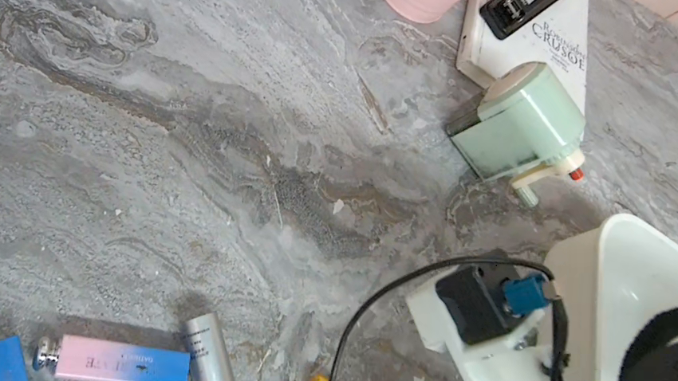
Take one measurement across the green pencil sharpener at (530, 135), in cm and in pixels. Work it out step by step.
Real size ≈ 8.7 cm
Endpoints: (478, 173), (574, 104)
Size in pixels = √((574 - 478)² + (173 - 104)²) = 118 px
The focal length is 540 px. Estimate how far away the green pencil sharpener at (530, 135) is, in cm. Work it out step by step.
Distance from the camera = focal length × real size / size in pixels = 540 × 8.7 / 118 = 39.8 cm
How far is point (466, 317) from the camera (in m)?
0.24
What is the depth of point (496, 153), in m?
0.42
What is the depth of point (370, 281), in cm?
38.0
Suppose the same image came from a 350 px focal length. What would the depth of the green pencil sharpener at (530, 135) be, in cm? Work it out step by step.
Distance from the camera = focal length × real size / size in pixels = 350 × 8.7 / 118 = 25.8 cm
